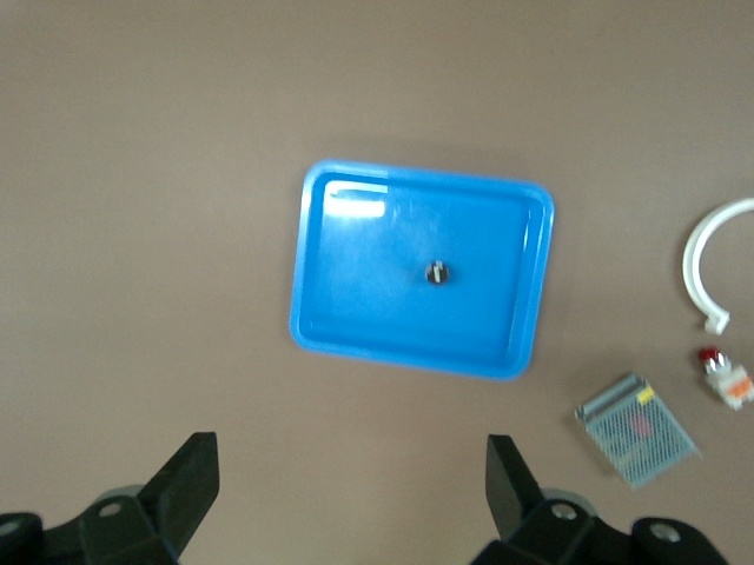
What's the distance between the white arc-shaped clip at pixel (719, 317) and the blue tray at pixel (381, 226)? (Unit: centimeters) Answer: 46.0 centimeters.
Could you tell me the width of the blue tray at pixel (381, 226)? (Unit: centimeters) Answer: 33.3 centimeters.
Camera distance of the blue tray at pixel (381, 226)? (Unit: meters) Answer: 0.639 meters.
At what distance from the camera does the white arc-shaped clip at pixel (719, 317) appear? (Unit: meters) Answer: 0.590 meters.
